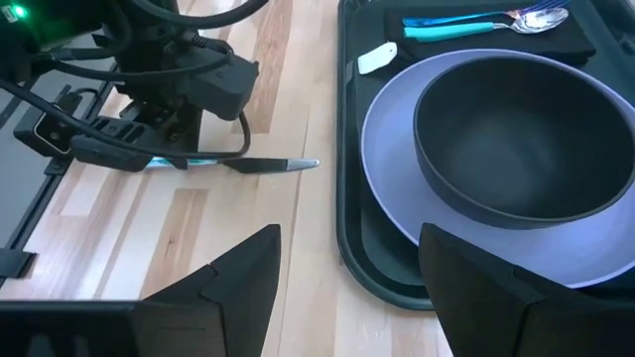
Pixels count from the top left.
finger-to-plate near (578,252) gap = 24.6 cm
gripper lateral delta to the black napkin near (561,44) = 28.4 cm to the right
gripper-frame up/down to the black napkin = 7.5 cm up
